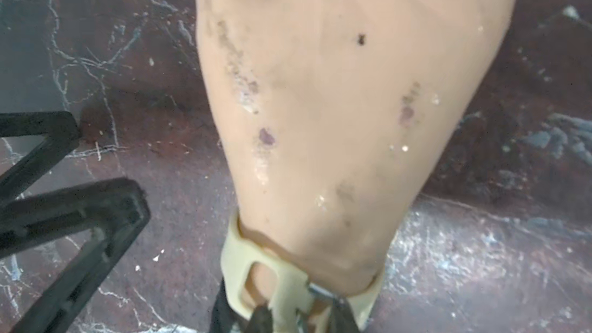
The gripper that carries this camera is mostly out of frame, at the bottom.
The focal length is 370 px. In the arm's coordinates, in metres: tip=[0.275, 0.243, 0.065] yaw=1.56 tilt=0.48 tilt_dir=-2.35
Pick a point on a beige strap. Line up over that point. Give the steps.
Beige strap: pixel (291, 302)
Spot straight below the gripper: (307, 311)
Gap right in the image ≈ -0.004 m
Gap up in the image ≈ 0.001 m
Image right, in the arm's axes = (cos(yaw), sin(yaw)) = (cos(1.56), sin(1.56)) = (0.011, 1.000)
Image up, in the arm's axes = (-sin(yaw), cos(yaw)) = (-1.000, 0.011)
Move = gap right * image right + gap up * image up = -0.004 * (0.011, 1.000) + 0.001 * (-1.000, 0.011) = (-0.001, -0.004) m
New position = tip + move = (0.275, 0.243) + (-0.001, -0.004) = (0.274, 0.239) m
Length of the move = sqrt((-0.001)^2 + (-0.004)^2) = 0.004 m
Lined up already (within 0.02 m)? 0.004 < 0.02, so yes
